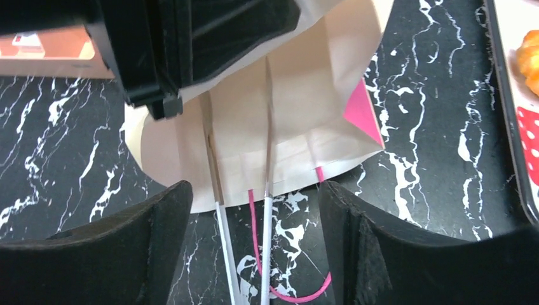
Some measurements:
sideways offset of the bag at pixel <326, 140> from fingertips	Right 61 mm
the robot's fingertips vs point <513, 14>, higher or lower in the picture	Lower
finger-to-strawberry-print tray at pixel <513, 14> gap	322 mm
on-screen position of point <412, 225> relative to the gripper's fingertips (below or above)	Below
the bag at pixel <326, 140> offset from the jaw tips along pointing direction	87 mm
